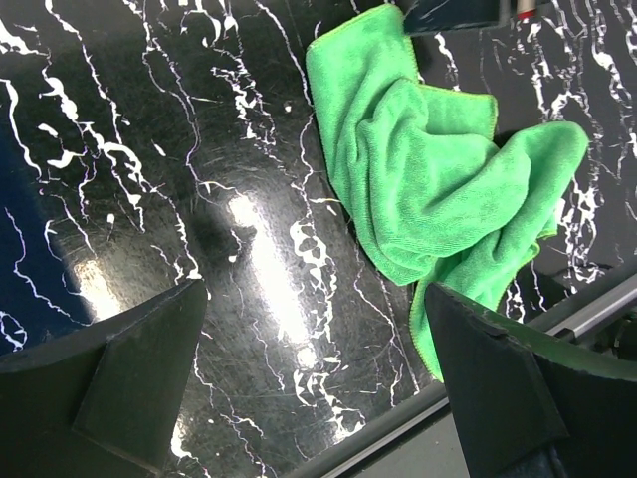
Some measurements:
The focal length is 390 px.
- depth of the green towel at (428, 179)
In millimetres, please. Number only.
= 310
- Can you tell how far point (54, 122) is from the camera in millimetres? Number only.
= 255
- distance from the green towel at (428, 179) to point (333, 259) in millimetres? Number only.
= 102
- Along the viewing direction, how far away is point (333, 259) in millimetres? Number only.
= 334
